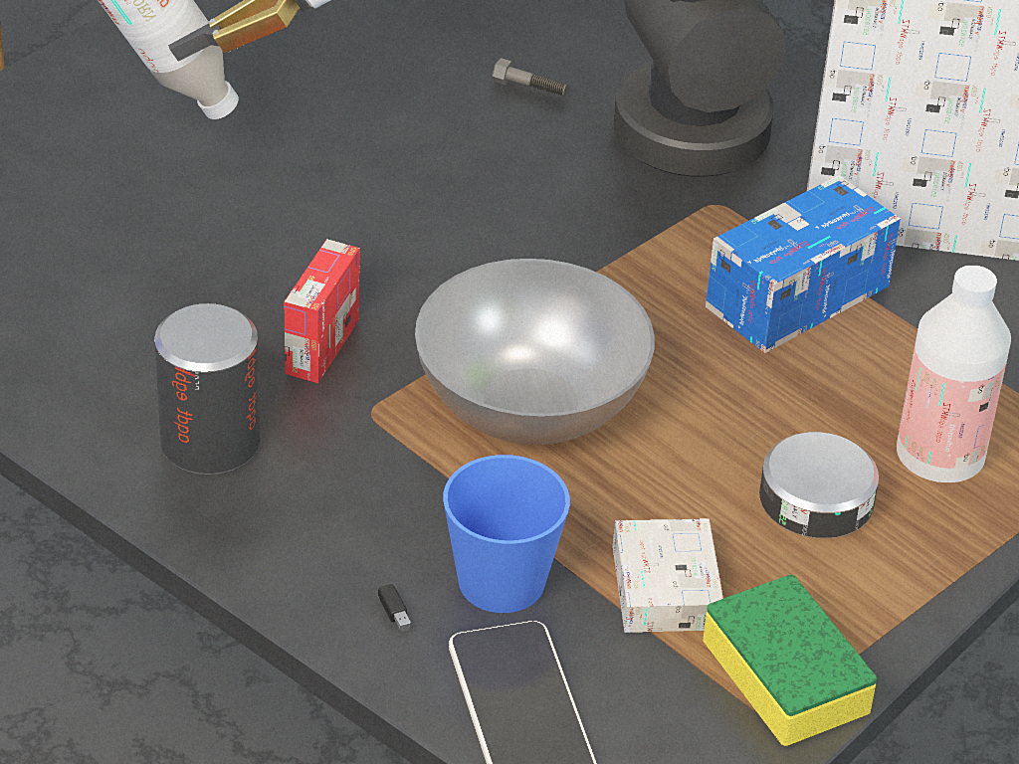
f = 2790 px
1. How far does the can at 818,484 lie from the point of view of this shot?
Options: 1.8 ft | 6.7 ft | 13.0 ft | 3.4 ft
6.7 ft
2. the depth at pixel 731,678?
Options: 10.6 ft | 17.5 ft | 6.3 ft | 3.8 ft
6.3 ft
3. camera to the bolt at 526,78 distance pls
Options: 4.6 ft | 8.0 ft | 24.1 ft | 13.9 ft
8.0 ft
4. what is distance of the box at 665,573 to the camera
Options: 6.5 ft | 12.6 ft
6.5 ft
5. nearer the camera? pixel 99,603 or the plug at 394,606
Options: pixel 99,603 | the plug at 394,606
the plug at 394,606
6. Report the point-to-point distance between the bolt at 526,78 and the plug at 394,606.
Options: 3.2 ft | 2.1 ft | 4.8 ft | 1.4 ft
2.1 ft
